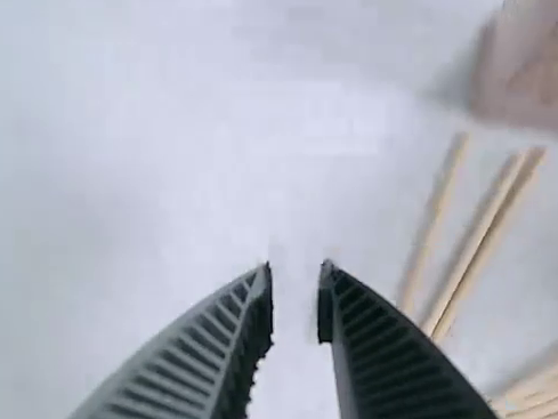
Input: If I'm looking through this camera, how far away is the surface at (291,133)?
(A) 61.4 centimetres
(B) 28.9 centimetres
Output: B
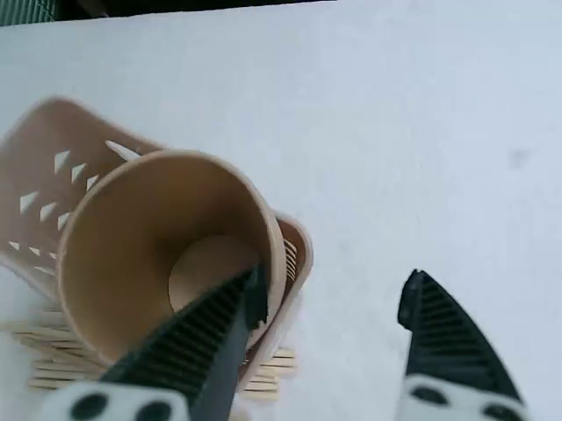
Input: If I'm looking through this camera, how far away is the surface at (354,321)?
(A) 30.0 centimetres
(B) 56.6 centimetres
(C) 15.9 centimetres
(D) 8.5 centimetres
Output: A
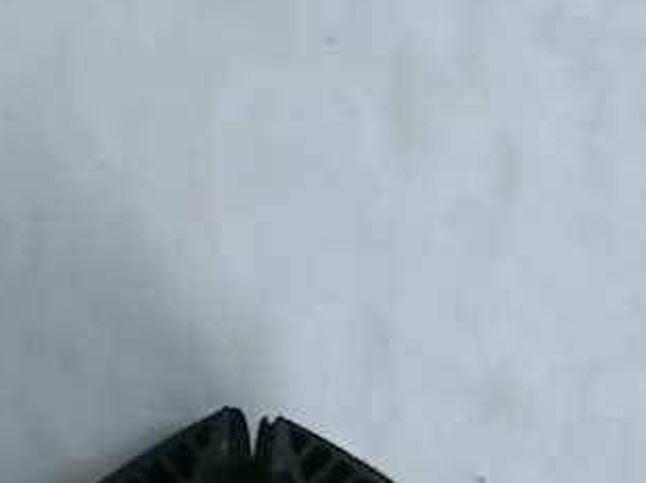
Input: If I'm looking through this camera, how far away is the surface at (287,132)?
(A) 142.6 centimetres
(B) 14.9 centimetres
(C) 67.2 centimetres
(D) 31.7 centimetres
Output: B
